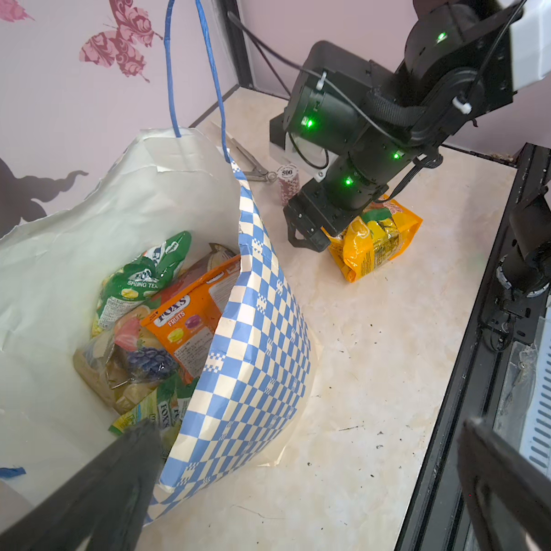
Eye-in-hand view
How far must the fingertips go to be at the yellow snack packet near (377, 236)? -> 39.4 centimeters.
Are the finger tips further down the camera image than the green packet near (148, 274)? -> Yes.
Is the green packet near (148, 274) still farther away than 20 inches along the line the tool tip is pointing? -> No.
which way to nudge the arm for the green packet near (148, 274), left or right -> Left.
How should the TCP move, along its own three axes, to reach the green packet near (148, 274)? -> Left by 18.6 centimeters / down by 9.0 centimeters / forward by 26.4 centimeters.
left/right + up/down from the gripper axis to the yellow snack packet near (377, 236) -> Right by 11.3 centimeters / down by 8.6 centimeters.
